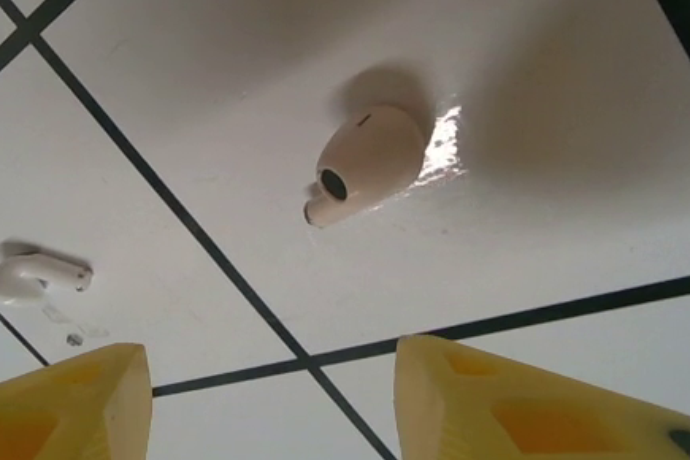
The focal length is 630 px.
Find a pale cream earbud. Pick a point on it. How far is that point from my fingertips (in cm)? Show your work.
Where the fingertips would meet: at (270, 374), depth ≈ 9.3 cm
Pale cream earbud: at (371, 159), depth ≈ 9.7 cm
Forward = object depth - fingertip depth = 9.7 - 9.3 = 0.4 cm
Right of the fingertips ≈ 1.6 cm
Down from the fingertips ≈ -3.2 cm
Distance = √(forward² + right² + down²) = √(0.4² + 1.6² + (-3.2)²) = 3.6 cm
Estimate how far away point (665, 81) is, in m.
0.087
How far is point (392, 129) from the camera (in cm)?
10.0
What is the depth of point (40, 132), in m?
0.145
